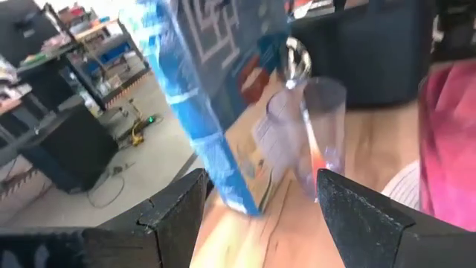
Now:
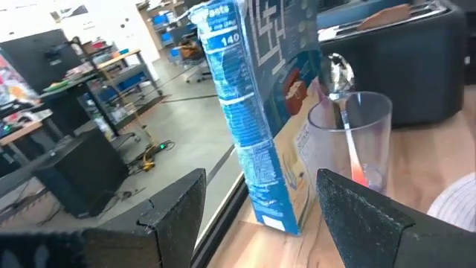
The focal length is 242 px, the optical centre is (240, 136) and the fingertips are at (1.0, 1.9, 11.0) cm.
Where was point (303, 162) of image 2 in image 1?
[264, 150]
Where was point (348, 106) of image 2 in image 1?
[305, 93]
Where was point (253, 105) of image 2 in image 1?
[198, 100]
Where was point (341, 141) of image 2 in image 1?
[299, 130]
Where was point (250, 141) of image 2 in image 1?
[200, 135]
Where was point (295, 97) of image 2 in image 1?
[254, 86]
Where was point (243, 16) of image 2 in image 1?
[174, 13]
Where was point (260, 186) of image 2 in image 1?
[217, 176]
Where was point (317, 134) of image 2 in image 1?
[276, 123]
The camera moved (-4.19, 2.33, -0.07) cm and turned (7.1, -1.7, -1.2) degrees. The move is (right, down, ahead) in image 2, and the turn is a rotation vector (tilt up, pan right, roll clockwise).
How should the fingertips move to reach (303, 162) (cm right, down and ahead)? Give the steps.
In image 1: (264, 150)
Lens distortion: small
Corrected for the turn = (264, 150) rotated by (-7.1, 1.7, 1.2) degrees = (271, 181)
Parallax in x = 271 - 303 = -32 px
Pixels from centre = 271 - 240 = 31 px
Depth = (focal length * move right - pixels from centre * move ahead) / parallax = (242 * (-4.19) - 31 * (-0.07)) / (-32) = (-1013.98 - (-2.17)) / (-32) = -1011.81 / (-32) = 31.6 cm
Right of the camera = (x - centre x) * depth / focal length = (303 - 240) * 31.6 / 242 = 8.2 cm
Down from the camera = (y - centre y) * depth / focal length = (162 - 136) * 31.6 / 242 = 3.4 cm
From the fingertips = (right, down, depth) - fingertips = (8.2, 3.4, 31.6) - (1.0, 1.9, 11.0) = (7.2, 1.5, 20.6) cm
Between the fingers? no
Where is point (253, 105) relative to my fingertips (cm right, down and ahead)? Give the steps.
In image 1: (198, 100)
Lens distortion: small
Corrected for the turn = (198, 100) rotated by (-7.1, 1.7, 1.2) degrees = (206, 130)
Parallax in x = 206 - 253 = -47 px
Pixels from centre = 206 - 240 = -34 px
Depth = (focal length * move right - pixels from centre * move ahead) / parallax = (242 * (-4.19) - (-34) * (-0.07)) / (-47) = (-1013.98 - 2.38) / (-47) = -1016.36 / (-47) = 21.6 cm
Right of the camera = (x - centre x) * depth / focal length = (253 - 240) * 21.6 / 242 = 1.2 cm
Down from the camera = (y - centre y) * depth / focal length = (105 - 136) * 21.6 / 242 = -2.8 cm
From the fingertips = (right, down, depth) - fingertips = (1.2, -2.8, 21.6) - (1.0, 1.9, 11.0) = (0.2, -4.7, 10.6) cm
Between the fingers? no
